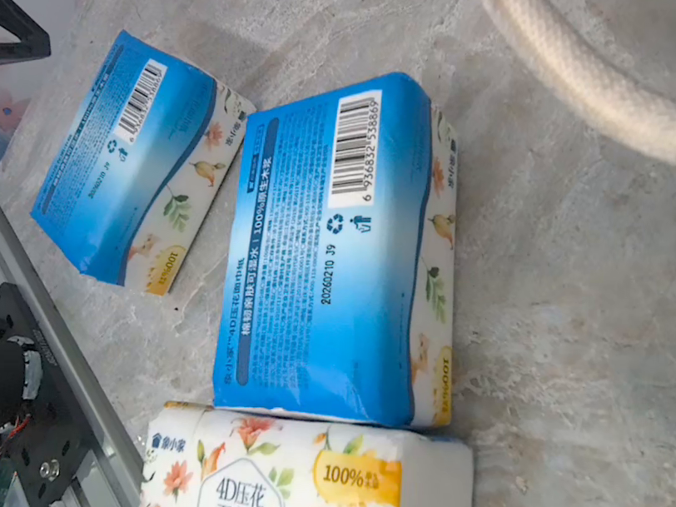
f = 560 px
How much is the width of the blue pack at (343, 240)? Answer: 10.3 cm.
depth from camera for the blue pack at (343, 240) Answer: 22.8 cm.
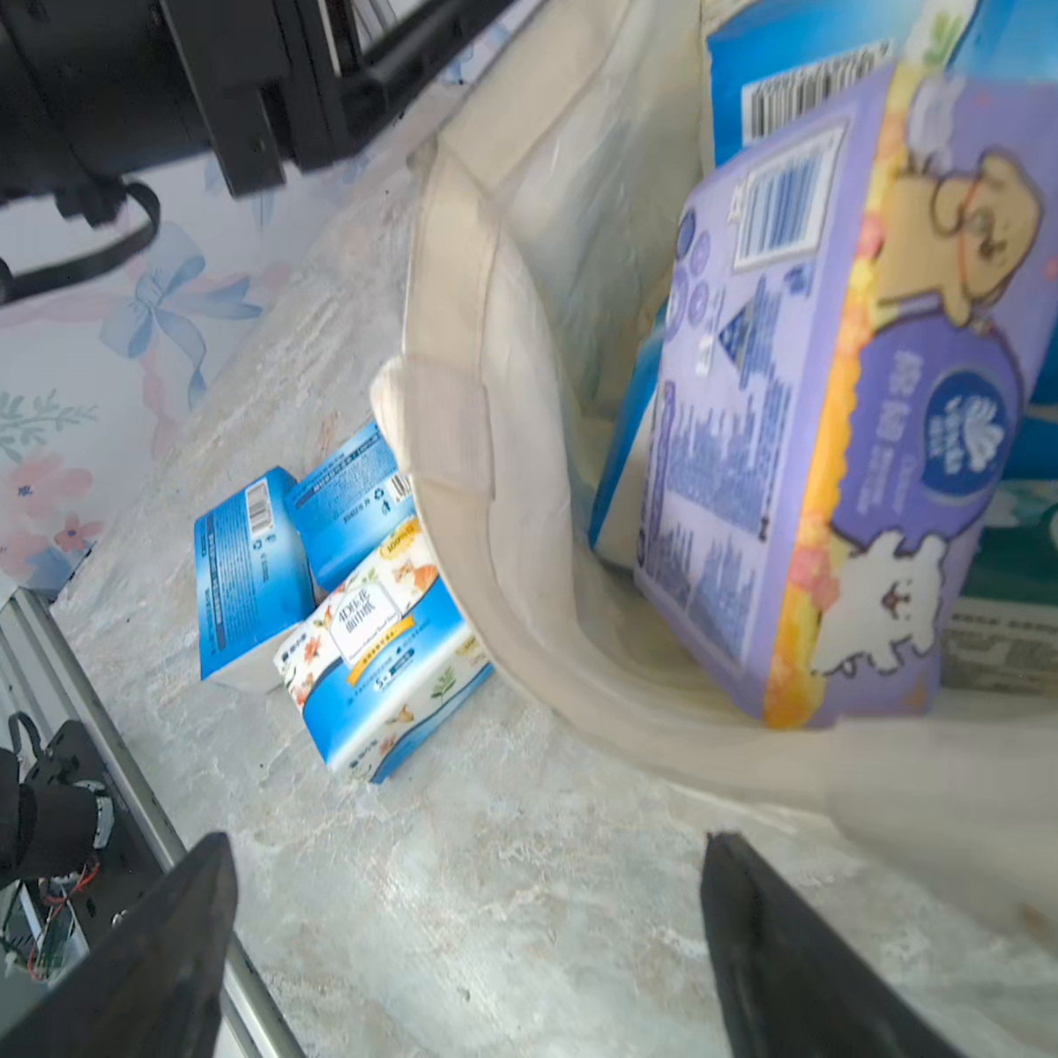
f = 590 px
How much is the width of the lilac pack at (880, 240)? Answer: 9.8 cm.
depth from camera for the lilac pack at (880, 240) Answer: 12.6 cm.
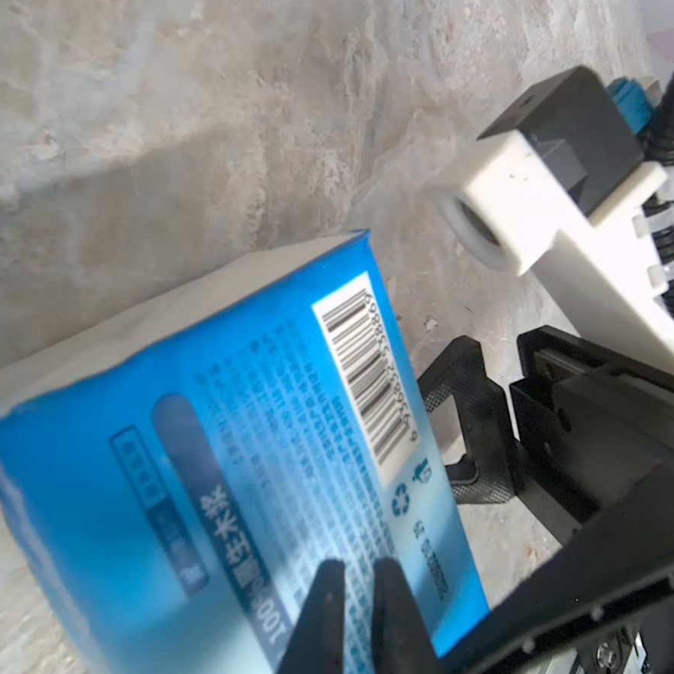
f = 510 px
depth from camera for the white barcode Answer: 12.2 cm.
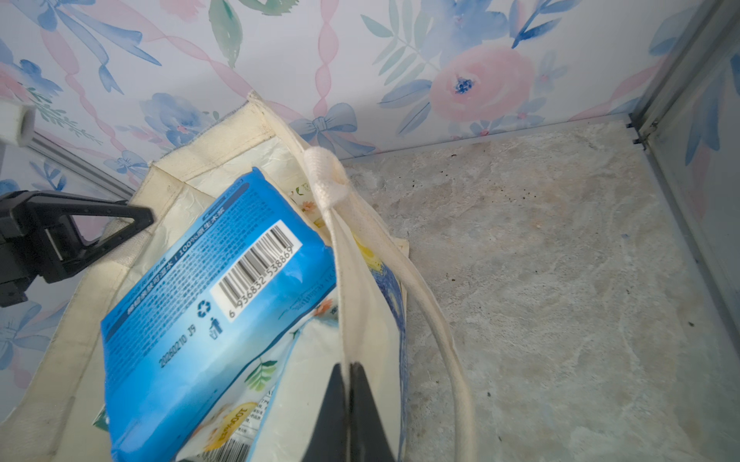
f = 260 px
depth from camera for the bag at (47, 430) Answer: 19.6 cm.
